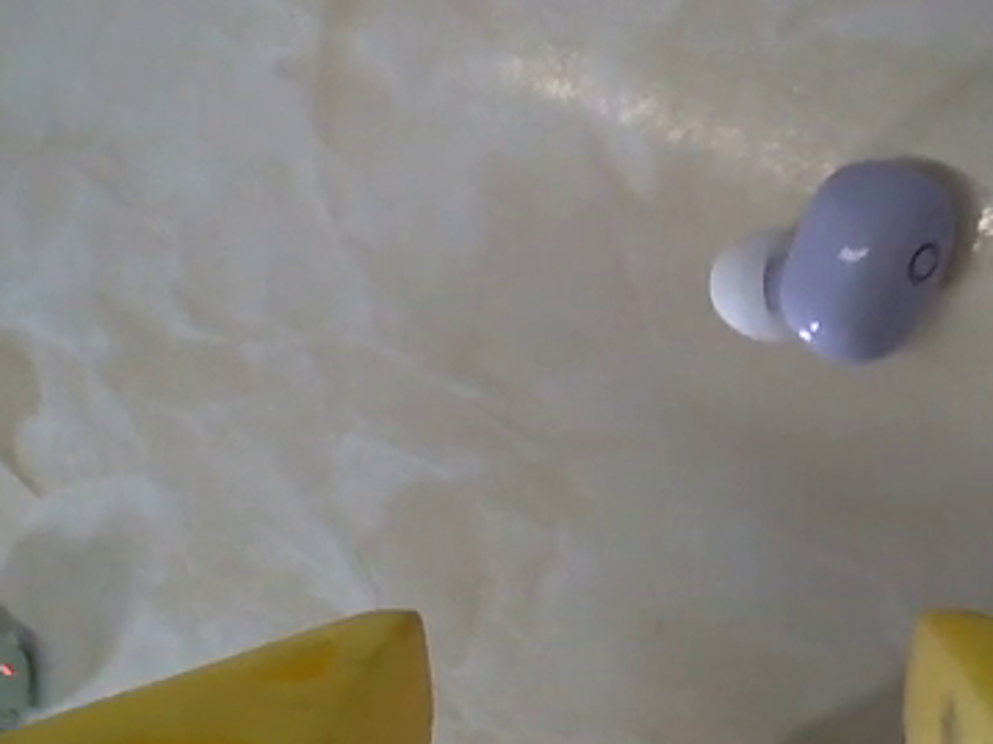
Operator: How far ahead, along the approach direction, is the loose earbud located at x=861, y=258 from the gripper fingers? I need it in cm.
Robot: 2.9
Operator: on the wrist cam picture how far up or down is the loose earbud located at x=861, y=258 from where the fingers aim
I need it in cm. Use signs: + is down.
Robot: -2.5
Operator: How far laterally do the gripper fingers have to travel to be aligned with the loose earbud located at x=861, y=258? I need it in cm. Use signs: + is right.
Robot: +1.9
